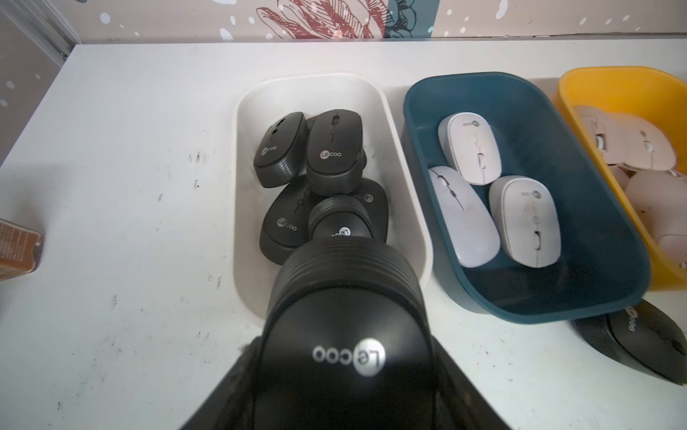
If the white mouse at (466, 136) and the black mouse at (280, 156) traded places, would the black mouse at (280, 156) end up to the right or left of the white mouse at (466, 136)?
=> right
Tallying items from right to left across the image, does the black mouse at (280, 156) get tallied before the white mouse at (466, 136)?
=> no
